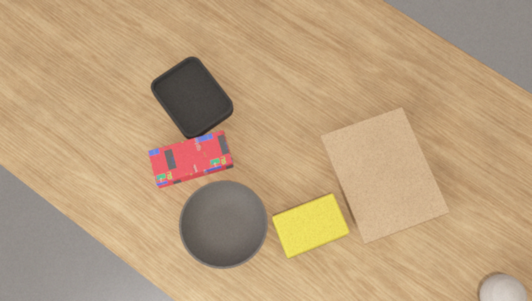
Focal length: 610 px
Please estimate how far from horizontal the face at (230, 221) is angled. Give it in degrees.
0
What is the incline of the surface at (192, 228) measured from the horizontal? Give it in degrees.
35
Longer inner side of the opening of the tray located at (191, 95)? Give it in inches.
4
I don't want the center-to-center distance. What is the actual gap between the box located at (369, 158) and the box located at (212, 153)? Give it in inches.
5
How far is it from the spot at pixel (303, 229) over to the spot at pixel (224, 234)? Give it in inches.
4
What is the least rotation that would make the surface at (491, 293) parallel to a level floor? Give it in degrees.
50
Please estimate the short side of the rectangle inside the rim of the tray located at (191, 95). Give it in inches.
3
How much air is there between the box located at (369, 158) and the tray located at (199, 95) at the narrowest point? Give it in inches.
5
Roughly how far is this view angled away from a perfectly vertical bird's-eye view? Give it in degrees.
17
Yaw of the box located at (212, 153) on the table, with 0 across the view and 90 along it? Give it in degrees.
17
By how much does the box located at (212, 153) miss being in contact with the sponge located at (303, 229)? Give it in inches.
4
